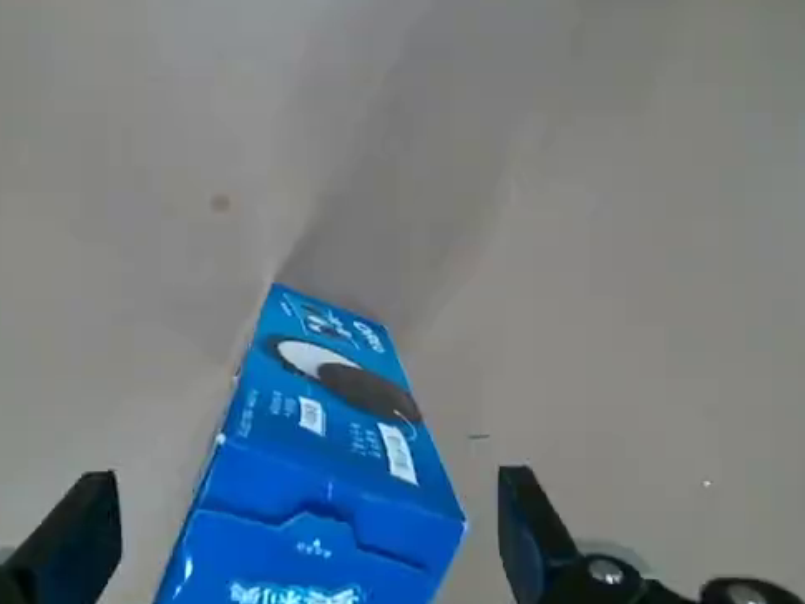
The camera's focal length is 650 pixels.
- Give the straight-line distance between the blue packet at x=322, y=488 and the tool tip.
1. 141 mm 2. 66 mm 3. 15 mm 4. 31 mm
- 3. 15 mm
